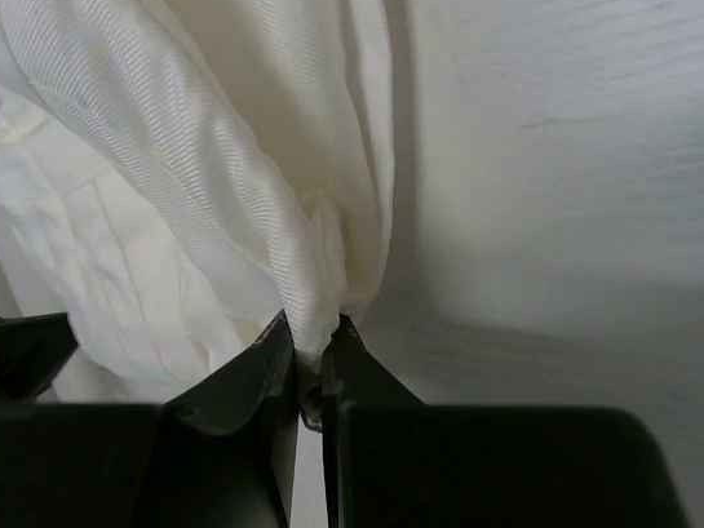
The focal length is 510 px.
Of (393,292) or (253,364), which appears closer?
(253,364)

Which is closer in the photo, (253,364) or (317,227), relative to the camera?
(253,364)

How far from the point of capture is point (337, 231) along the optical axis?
14.1cm

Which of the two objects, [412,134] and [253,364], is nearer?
[253,364]

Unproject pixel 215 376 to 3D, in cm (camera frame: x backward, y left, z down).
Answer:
(-9.4, 2.6, 2.1)

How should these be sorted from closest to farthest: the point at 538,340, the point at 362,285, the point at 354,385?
the point at 354,385 < the point at 538,340 < the point at 362,285

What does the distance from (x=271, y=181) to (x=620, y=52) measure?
0.081m

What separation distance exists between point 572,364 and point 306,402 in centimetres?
6.3

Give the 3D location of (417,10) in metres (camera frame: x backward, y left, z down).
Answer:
(-0.115, -0.015, -0.058)

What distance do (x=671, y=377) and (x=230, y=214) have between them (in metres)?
0.112

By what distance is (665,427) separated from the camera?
0.108 meters

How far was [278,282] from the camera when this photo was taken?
12.6 cm

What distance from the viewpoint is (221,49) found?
0.152 meters

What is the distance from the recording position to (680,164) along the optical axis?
0.090 meters

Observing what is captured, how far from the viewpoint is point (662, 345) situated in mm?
103

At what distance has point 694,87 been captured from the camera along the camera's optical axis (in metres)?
0.085

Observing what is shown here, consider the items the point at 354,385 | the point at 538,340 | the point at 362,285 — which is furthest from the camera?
the point at 362,285

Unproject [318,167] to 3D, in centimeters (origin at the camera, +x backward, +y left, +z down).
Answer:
(-14.4, 1.0, -2.8)

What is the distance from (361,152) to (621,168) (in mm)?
64

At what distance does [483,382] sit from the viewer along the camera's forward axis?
0.461 feet

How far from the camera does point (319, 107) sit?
0.137 meters

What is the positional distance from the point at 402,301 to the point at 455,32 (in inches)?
2.93
